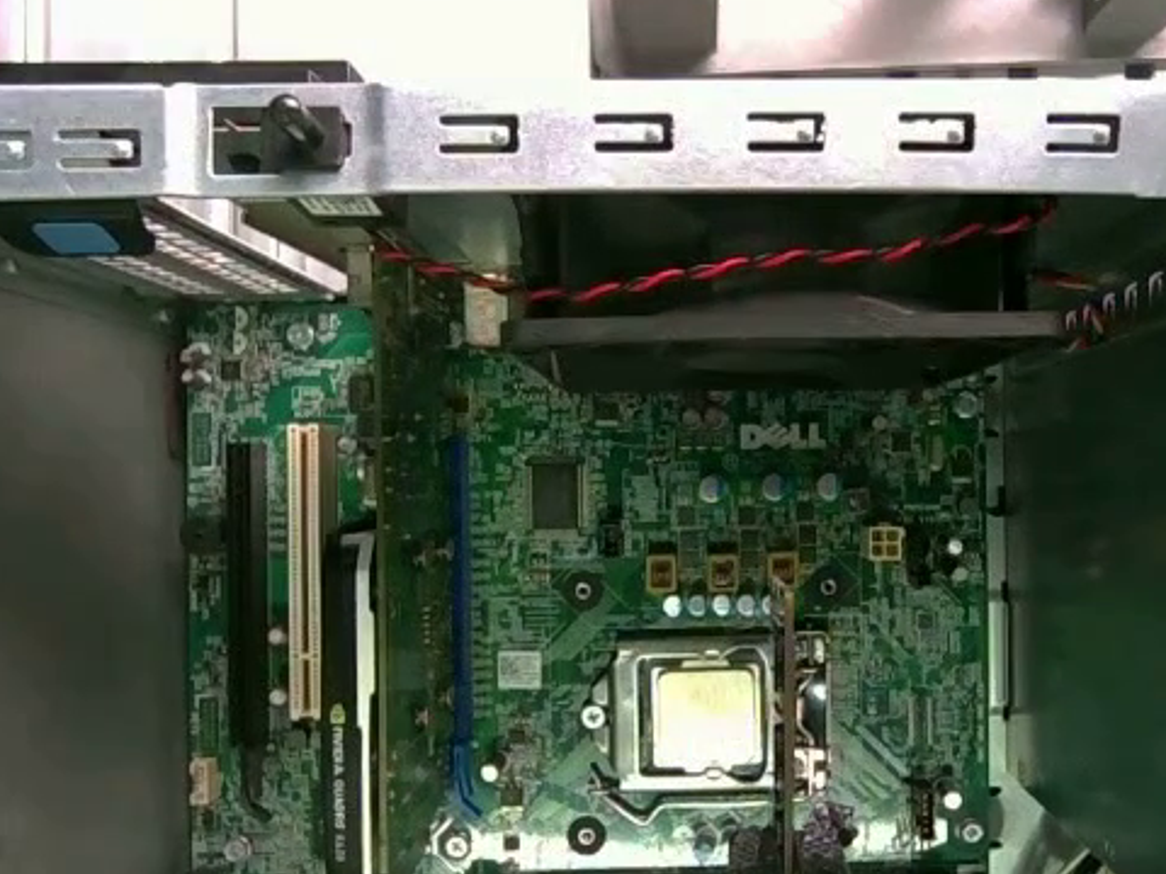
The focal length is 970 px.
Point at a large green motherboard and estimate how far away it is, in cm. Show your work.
Location: (584, 562)
Edge pixels: (191, 653), (985, 637)
Span in the image = sqrt((985 - 191)**2 + (653 - 637)**2) = 794 px
Real span ~ 24.2 cm
Depth = focal length * real span / span in the image = 970 * 24.2 / 794 = 29.6 cm
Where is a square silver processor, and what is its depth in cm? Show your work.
Location: (691, 702)
Edge pixels: (688, 636), (693, 789)
Span in the image = sqrt((693 - 688)**2 + (789 - 636)**2) = 153 px
Real span ~ 4.6 cm
Depth = focal length * real span / span in the image = 970 * 4.6 / 153 = 29.2 cm
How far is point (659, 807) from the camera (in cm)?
29.1
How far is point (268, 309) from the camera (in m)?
0.290
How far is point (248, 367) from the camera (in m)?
0.290
